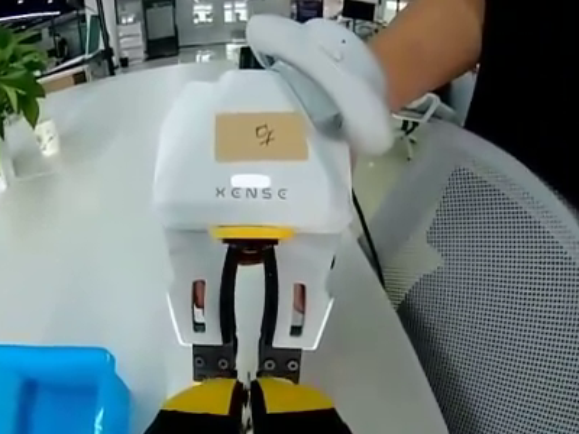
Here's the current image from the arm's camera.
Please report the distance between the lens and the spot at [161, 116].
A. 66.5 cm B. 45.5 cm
A. 66.5 cm
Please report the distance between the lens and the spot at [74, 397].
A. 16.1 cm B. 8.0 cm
A. 16.1 cm
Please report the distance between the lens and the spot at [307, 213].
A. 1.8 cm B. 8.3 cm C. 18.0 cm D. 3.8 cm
B. 8.3 cm
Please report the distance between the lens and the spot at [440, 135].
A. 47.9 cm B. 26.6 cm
B. 26.6 cm
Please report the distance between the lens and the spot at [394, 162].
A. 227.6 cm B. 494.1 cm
A. 227.6 cm
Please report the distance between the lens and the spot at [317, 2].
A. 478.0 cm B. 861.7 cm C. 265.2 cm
A. 478.0 cm
